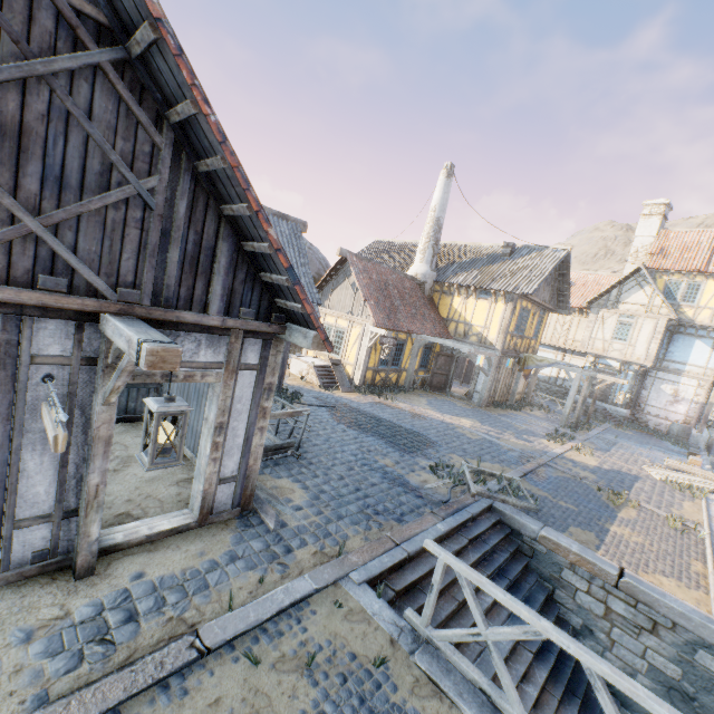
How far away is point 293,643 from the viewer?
12.5ft

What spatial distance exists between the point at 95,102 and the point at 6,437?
319cm

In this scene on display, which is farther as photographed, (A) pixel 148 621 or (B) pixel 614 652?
(B) pixel 614 652

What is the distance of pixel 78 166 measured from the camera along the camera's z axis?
10.2 feet

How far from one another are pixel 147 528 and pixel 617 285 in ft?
92.1

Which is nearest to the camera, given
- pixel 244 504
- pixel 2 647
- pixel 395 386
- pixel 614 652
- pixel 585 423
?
pixel 2 647

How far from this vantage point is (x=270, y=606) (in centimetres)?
411

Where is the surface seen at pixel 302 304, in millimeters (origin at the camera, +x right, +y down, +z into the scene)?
(-662, -649, 4371)

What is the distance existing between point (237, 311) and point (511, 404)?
59.7 feet

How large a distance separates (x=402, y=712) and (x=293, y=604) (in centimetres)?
152

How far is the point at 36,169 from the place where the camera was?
294 centimetres

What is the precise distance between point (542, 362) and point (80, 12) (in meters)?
20.3

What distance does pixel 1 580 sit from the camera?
145 inches

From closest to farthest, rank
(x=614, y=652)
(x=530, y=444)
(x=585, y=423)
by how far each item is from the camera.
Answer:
1. (x=614, y=652)
2. (x=530, y=444)
3. (x=585, y=423)

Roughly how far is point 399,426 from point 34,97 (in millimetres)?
10917

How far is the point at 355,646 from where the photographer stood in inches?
155

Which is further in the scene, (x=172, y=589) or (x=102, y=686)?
(x=172, y=589)

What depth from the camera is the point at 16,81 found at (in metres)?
2.74

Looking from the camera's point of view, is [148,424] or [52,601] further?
[52,601]

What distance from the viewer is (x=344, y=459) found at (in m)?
8.54

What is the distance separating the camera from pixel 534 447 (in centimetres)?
1316

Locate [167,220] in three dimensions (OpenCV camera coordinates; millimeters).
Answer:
(-1959, -1416, 3699)

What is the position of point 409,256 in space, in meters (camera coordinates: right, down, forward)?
(3.49, -6.64, 23.48)
